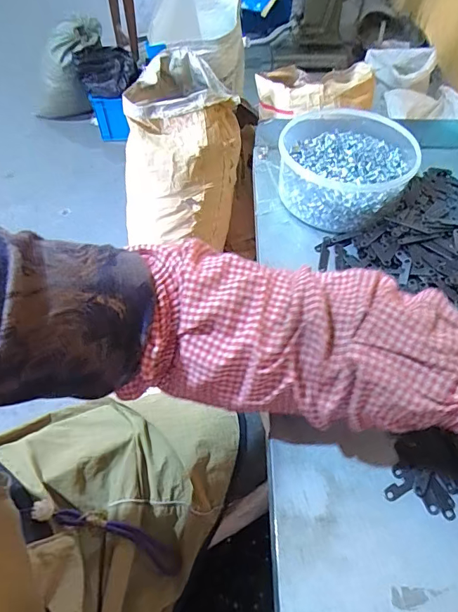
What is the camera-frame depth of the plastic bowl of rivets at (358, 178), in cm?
49.9
